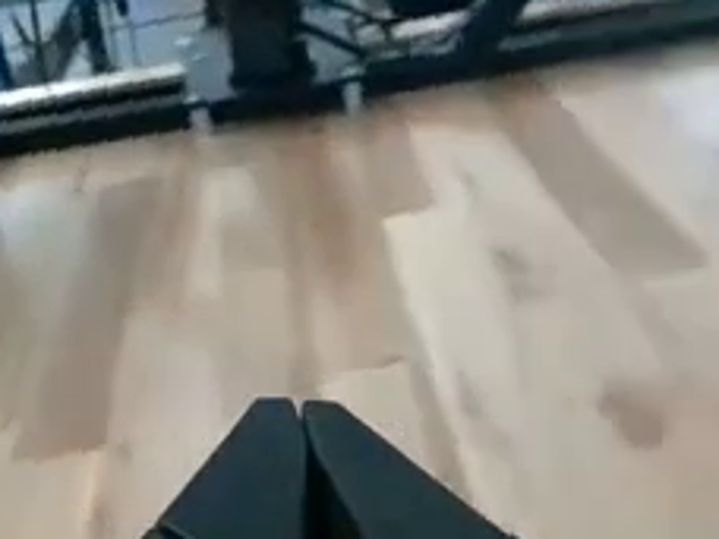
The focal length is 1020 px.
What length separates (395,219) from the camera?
0.558 metres

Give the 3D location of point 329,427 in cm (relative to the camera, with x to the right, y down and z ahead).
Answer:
(-0.3, 1.5, 9.9)

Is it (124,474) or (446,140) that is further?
(446,140)

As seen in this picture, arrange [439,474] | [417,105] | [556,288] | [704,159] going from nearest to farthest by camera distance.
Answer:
[439,474]
[556,288]
[704,159]
[417,105]

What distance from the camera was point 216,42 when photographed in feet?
2.470

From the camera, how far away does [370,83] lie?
748 millimetres

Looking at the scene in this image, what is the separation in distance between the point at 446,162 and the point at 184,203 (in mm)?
158

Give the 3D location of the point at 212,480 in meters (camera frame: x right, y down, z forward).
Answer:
(-0.012, 0.018, 0.084)

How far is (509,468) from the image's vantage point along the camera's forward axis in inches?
14.34

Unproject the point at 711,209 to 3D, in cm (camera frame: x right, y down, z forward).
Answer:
(16.7, -2.9, 52.1)

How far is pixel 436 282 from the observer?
1.600ft

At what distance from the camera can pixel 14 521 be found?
361 mm

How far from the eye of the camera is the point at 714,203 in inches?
20.77

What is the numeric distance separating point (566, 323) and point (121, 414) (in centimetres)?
19.0

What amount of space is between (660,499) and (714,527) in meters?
0.019

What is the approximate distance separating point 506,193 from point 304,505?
19.66 inches

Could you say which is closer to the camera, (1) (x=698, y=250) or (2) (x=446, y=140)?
(1) (x=698, y=250)

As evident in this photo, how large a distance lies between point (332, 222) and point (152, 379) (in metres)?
0.164

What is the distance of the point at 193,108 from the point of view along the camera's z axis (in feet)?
2.438

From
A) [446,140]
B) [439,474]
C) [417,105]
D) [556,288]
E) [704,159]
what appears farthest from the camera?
[417,105]

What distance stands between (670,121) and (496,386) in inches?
11.48

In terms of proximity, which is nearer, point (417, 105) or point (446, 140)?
point (446, 140)

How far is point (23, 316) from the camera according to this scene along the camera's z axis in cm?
50.6
